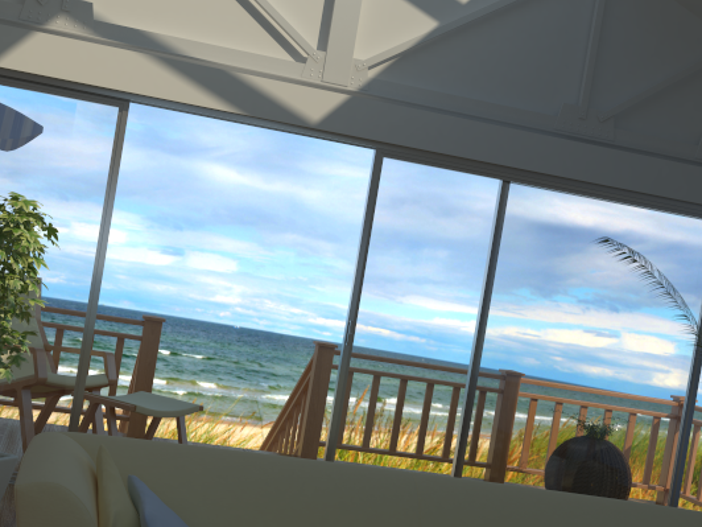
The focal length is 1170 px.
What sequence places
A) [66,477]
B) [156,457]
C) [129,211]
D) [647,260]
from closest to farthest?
[66,477] < [156,457] < [647,260] < [129,211]

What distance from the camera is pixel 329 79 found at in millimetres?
6060

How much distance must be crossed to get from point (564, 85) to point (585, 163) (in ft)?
1.46

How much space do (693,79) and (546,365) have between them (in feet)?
5.90

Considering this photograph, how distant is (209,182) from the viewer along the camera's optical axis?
1255 cm

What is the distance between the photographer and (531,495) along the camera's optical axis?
3871 millimetres

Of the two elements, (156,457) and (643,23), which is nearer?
(156,457)

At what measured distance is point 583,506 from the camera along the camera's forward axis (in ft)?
12.8

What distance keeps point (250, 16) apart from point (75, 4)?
2.83ft

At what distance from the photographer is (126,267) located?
40.5 ft

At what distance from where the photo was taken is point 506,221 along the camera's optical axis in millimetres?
6312

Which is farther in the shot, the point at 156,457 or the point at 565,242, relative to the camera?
the point at 565,242

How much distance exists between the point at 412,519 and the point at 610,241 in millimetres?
2672

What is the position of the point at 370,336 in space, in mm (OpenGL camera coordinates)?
(102, -384, -6159)

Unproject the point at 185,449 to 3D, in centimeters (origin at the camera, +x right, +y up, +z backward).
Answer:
(-52, -58, -364)

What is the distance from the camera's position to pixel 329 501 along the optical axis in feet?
11.9

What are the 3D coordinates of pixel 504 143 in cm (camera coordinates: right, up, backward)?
(82, 63, -623)

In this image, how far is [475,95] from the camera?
6297 mm

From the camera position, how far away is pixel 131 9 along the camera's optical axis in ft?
19.4

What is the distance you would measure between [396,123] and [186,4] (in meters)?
1.22

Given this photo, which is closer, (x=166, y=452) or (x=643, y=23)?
(x=166, y=452)

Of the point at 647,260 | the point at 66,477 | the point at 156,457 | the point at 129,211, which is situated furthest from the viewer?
the point at 129,211

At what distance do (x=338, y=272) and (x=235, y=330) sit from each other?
1.28m
